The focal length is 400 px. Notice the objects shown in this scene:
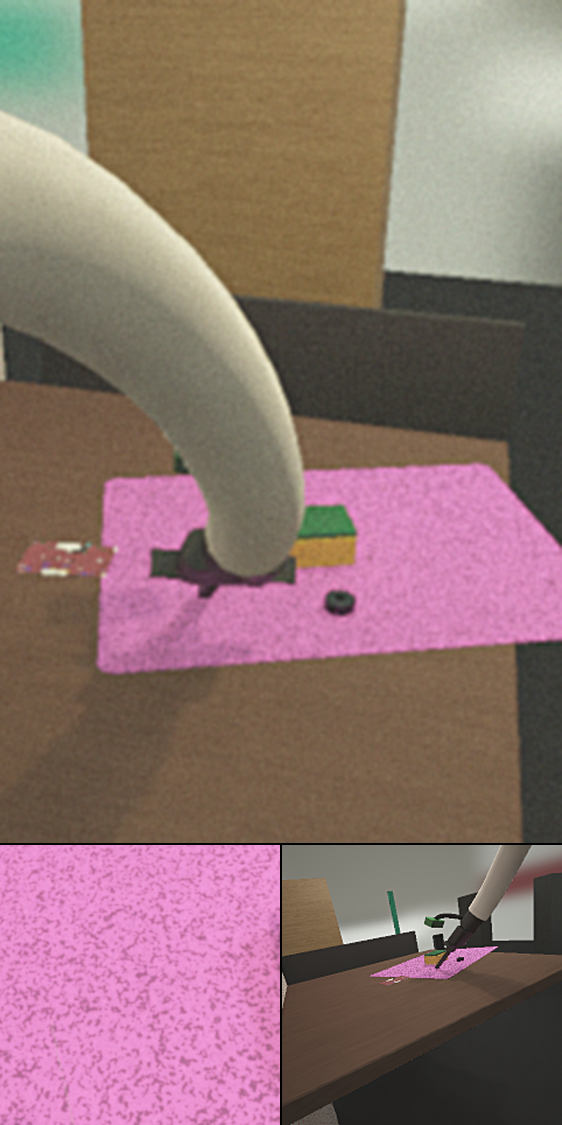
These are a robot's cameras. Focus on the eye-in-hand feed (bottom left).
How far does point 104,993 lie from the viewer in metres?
0.16

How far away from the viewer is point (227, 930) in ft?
0.55

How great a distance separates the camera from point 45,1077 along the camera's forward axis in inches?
5.68

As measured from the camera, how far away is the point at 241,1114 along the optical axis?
131mm

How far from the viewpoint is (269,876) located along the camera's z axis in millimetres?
178
